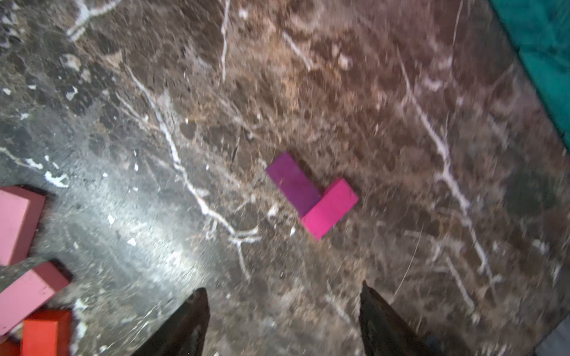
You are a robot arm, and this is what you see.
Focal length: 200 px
Q1. To aim at the red block at column 46, row 325, where should the TCP go, across and up or down (inches)? A rough figure will do. Write numbers in words.
A1. nine inches to the left and four inches down

Q2. How far ahead along the tool axis is the pink block at column 339, row 199 from the TCP (inches)? A rough figure will do. Write numbers in words.
A2. five inches

Q3. The gripper needs to line up with the pink block at column 339, row 199; what side-to-side move does that take (inches)? A rough figure will do. Write numbers in words.
A3. two inches to the right

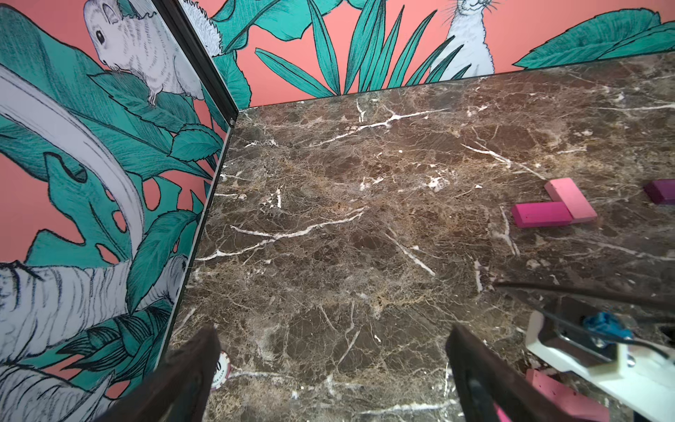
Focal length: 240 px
Q4. To aim at the pale pink block at column 580, row 406, where should the TCP go, across and up or down (inches)? A rough figure will do. Write numbers in words.
A4. nine inches to the right and seven inches down

Q5. How far ahead along the tool axis is the pale pink block at column 580, row 406 from the TCP (inches)? A rough figure will do. Write numbers in words.
A5. two inches

